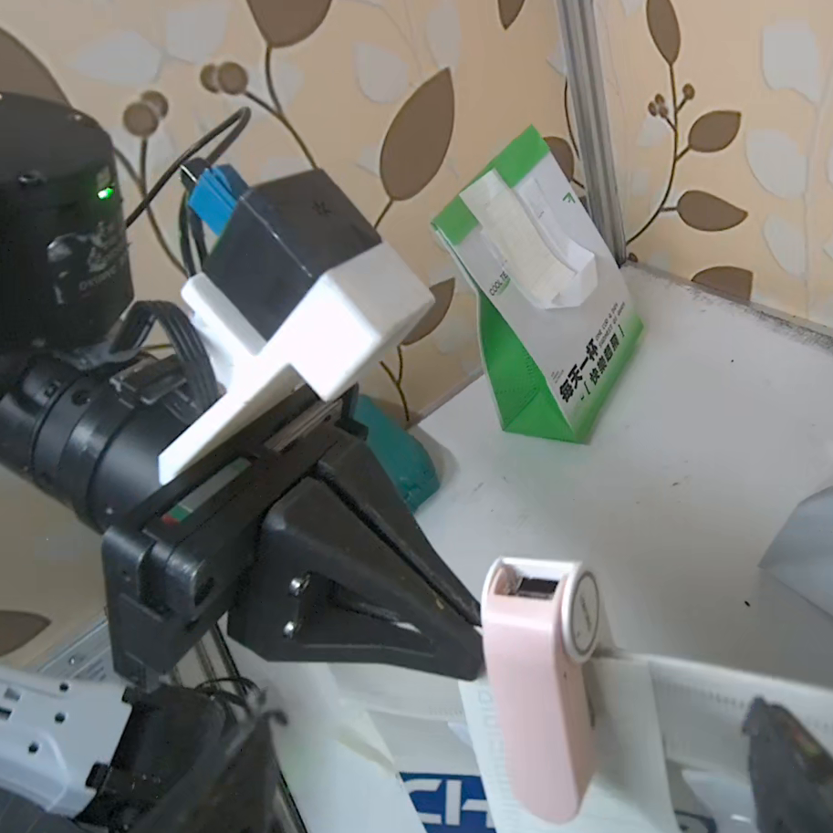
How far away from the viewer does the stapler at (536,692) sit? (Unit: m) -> about 0.18 metres
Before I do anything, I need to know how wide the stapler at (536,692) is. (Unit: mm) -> about 29 millimetres
